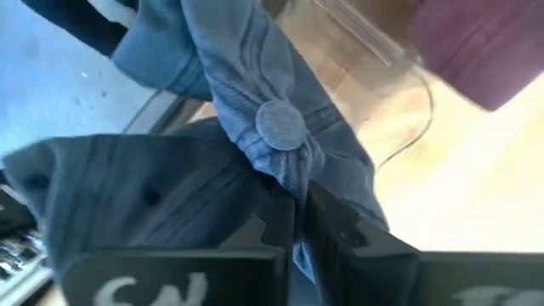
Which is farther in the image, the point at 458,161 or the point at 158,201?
the point at 458,161

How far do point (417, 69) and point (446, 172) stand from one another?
116mm

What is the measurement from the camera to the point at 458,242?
0.298 m

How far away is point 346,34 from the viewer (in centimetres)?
29.4

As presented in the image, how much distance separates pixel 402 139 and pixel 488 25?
0.498ft

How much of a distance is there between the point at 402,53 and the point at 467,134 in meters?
0.114

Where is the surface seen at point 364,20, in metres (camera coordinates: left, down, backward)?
(-0.099, -0.143, -0.294)

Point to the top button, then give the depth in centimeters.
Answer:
(280, 123), 10.8 centimeters

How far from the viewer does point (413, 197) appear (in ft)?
0.976

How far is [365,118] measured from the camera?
0.296 metres

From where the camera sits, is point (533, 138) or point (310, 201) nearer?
point (310, 201)

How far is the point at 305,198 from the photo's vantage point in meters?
0.098

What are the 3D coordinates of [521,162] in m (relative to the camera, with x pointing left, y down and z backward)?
(-0.273, 0.011, -0.298)

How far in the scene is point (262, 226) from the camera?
6.8cm

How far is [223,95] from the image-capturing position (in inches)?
4.54

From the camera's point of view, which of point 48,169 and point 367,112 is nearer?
point 48,169

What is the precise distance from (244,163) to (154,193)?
0.044 m

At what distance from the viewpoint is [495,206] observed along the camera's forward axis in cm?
29.8
